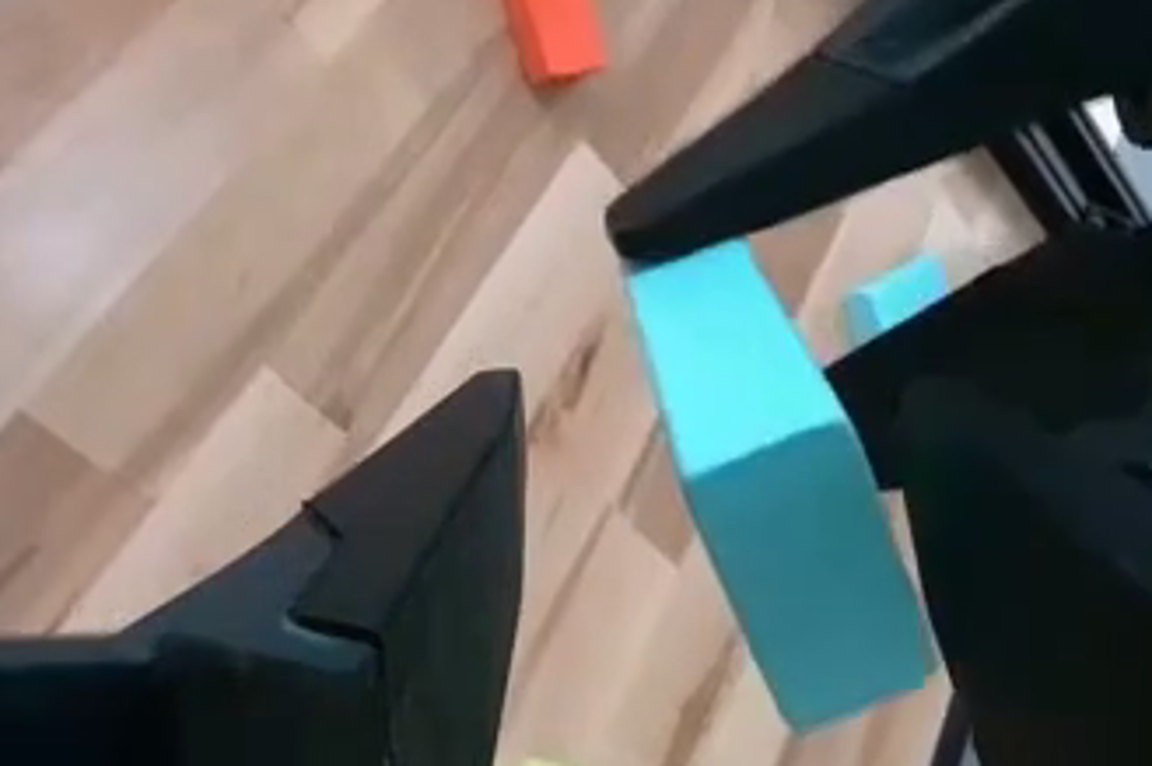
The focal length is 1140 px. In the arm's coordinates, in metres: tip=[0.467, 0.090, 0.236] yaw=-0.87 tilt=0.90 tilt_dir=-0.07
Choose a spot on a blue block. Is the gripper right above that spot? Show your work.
Blue block: pixel (775, 477)
Going straight down, the gripper lands at: (750, 435)
Gap right in the picture ~ -0.008 m (measured parallel to the ground, though from here the point appears right of the landing spot)
Gap up in the picture ~ -0.005 m
Picture right, in the arm's axes = (cos(yaw), sin(yaw)) = (cos(-0.87), sin(-0.87)) = (0.645, -0.764)
Picture up, in the arm's axes = (-sin(yaw), cos(yaw)) = (0.764, 0.645)
Move = gap right * picture right + gap up * picture up = -0.008 * (0.645, -0.764) + (-0.005) * (0.764, 0.645) = (-0.009, 0.003) m
New position = tip + move = (0.467, 0.090) + (-0.009, 0.003) = (0.458, 0.093) m
Length of the move = sqrt((-0.009)**2 + 0.003**2) = 0.009 m
Lined up (within 0.02 m)? 0.009 < 0.02, so yes
